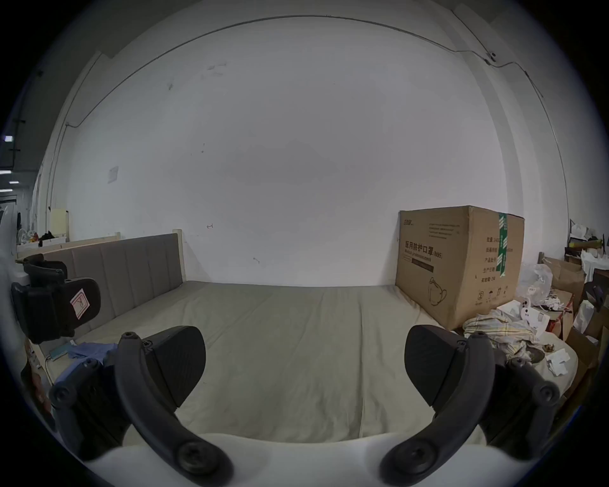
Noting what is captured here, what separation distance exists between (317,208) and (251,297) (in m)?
0.640

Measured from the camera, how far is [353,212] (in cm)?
106.1

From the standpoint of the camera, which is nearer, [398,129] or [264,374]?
[264,374]

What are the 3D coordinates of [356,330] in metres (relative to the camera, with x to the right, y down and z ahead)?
(0.196, 0.330, 0.615)

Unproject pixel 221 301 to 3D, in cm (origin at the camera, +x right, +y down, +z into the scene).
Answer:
(-43.2, 30.2, 85.0)

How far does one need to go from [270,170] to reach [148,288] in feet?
3.348

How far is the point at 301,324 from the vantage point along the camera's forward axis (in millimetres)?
672

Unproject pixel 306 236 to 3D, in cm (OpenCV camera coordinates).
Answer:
(1.4, -4.3, 109.3)

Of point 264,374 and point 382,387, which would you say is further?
point 264,374

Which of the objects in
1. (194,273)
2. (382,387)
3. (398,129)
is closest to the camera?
(382,387)

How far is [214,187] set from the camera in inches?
42.45

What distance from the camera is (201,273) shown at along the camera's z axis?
1154 millimetres

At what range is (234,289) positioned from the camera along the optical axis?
103.8cm

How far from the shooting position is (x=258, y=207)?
3.552 ft

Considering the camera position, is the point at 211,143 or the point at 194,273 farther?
the point at 194,273

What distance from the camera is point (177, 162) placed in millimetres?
1063

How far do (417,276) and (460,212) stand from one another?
43.5 centimetres

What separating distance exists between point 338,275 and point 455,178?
1128 mm

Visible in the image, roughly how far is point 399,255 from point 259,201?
0.957m

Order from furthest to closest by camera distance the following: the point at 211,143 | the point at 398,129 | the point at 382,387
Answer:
the point at 211,143
the point at 398,129
the point at 382,387

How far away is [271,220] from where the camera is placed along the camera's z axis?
3.575 ft

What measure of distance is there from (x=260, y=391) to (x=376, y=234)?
3.330 ft

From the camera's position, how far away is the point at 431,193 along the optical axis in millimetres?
1002
